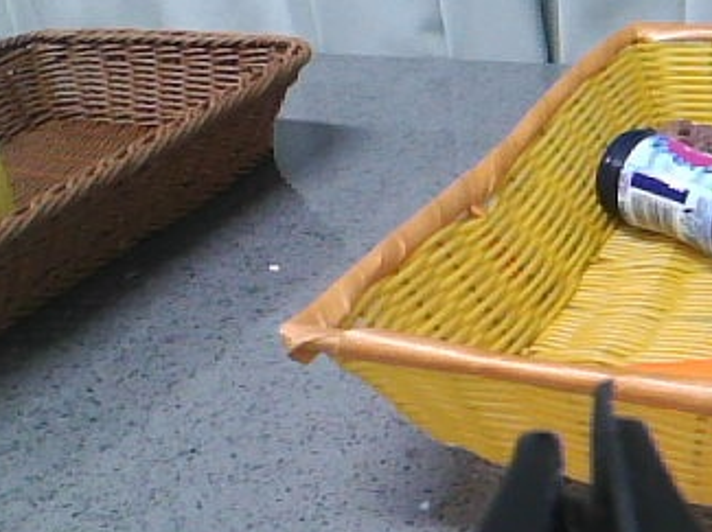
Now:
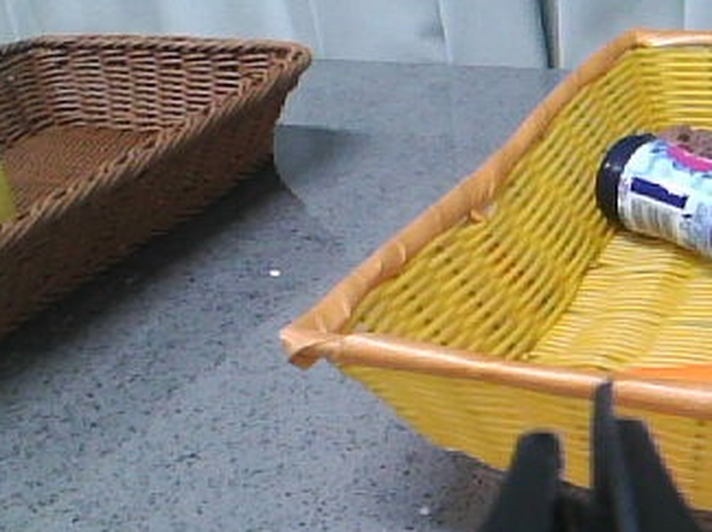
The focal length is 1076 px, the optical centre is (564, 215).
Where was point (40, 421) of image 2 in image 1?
[40, 416]
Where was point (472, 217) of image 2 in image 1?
[472, 212]
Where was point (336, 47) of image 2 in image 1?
[336, 41]
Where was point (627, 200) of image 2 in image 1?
[628, 195]
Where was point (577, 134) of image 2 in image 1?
[577, 129]
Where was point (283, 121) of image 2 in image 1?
[283, 116]
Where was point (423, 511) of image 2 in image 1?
[424, 506]
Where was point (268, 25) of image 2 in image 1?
[267, 19]
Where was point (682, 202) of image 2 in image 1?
[683, 197]
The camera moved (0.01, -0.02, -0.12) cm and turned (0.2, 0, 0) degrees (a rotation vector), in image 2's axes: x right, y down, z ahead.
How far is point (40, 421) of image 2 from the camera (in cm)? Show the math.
Same point in image 1: (40, 416)
Lens distortion: small
Without the rotation = (40, 416) rotated by (-0.2, 0, 0) degrees = (40, 420)
Parallax in y = 420 - 421 = -1 px, too small to triangulate
Depth ≈ 44.9 cm
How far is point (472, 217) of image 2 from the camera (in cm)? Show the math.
Same point in image 1: (472, 212)
Lens distortion: small
Without the rotation = (472, 212) rotated by (-0.2, 0, 0) degrees = (472, 216)
Parallax in y = 216 - 217 = -1 px, too small to triangulate
Depth ≈ 46.4 cm
